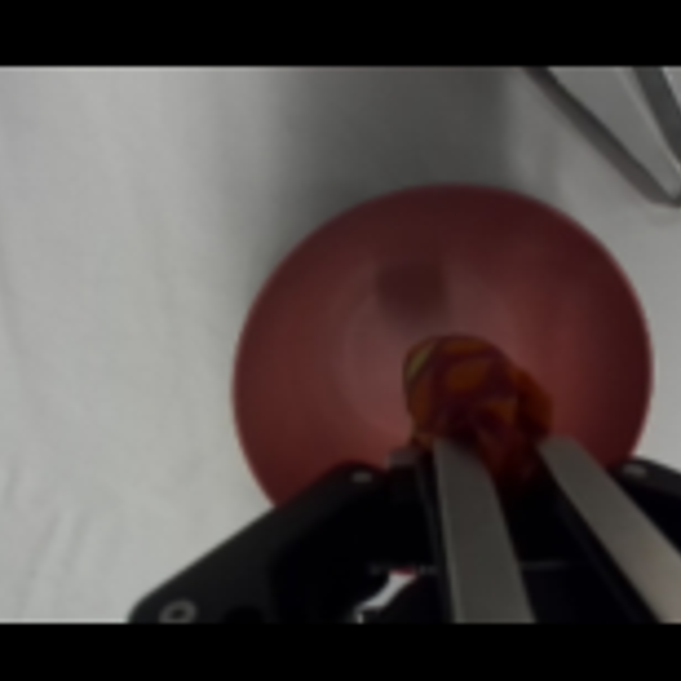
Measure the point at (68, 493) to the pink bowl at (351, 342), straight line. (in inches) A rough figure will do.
7 inches
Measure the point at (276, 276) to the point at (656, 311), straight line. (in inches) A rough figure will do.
8 inches
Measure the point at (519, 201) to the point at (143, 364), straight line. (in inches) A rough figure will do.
8 inches
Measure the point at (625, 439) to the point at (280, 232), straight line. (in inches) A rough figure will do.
7 inches
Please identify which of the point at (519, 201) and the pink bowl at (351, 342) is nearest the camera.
the point at (519, 201)
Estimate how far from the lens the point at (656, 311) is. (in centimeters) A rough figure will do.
27 centimeters
